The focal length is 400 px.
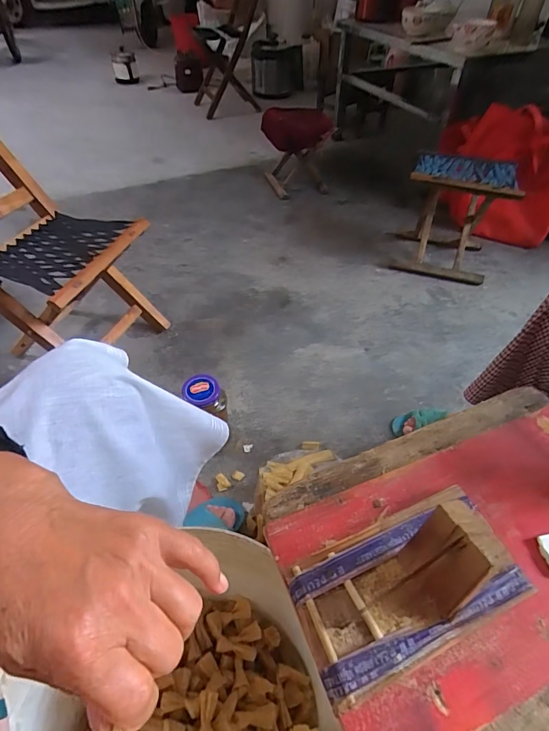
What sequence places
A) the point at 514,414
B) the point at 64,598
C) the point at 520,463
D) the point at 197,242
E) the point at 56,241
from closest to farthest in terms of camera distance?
the point at 64,598, the point at 520,463, the point at 514,414, the point at 56,241, the point at 197,242

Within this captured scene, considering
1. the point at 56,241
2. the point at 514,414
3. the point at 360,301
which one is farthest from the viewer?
the point at 360,301

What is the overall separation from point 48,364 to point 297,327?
806 mm

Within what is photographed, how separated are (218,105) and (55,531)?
2.77m

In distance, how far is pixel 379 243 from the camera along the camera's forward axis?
147.9cm

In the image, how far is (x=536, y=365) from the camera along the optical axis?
0.66m

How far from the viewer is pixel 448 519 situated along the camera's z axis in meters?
0.25

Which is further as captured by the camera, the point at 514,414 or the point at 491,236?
the point at 491,236

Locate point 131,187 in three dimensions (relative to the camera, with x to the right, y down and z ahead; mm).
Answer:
(-619, -769, 1711)

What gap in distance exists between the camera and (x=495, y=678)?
262mm

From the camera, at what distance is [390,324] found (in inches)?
45.94

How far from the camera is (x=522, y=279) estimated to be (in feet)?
4.27

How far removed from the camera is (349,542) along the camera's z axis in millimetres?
300

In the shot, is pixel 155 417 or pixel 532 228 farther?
pixel 532 228

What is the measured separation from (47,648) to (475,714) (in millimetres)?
258

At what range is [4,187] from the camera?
86.9 centimetres

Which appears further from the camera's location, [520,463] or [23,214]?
[23,214]

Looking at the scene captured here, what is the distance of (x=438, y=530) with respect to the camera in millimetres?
252

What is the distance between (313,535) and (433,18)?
7.044 feet

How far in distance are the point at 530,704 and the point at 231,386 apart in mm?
805

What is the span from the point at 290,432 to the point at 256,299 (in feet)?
1.63

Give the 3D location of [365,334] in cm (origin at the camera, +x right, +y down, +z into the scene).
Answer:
(26.1, -8.7, 113.4)

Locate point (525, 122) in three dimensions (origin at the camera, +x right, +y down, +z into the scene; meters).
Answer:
(0.845, -0.817, 1.332)
